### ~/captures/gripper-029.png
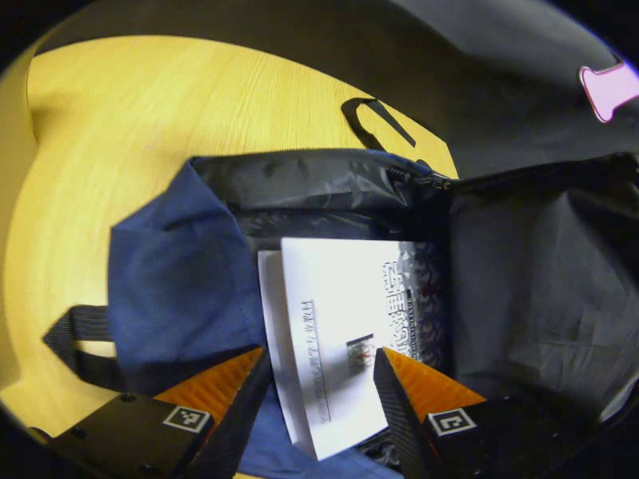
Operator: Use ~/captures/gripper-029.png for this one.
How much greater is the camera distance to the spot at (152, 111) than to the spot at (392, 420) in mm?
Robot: 74 millimetres
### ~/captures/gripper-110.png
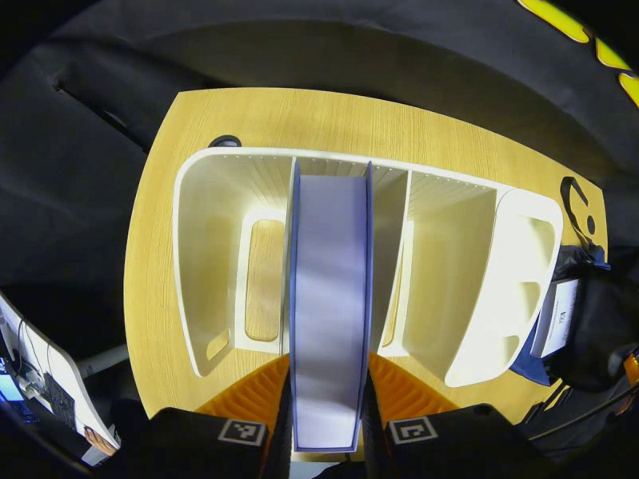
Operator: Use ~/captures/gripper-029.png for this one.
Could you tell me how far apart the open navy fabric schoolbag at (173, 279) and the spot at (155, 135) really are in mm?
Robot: 138 millimetres
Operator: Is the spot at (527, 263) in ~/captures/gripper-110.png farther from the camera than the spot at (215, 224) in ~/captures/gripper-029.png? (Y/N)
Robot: Y
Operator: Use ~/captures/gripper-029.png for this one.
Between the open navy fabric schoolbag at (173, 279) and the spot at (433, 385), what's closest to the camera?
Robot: The spot at (433, 385)
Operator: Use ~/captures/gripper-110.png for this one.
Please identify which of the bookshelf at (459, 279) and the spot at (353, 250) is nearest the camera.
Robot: The spot at (353, 250)
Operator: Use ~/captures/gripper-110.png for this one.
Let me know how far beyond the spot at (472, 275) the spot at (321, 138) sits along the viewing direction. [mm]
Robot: 147 millimetres
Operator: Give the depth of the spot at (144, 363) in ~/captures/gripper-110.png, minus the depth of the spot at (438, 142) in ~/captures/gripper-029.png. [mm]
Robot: -182 millimetres
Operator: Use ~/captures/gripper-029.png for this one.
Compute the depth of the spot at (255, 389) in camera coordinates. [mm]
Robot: 102 millimetres
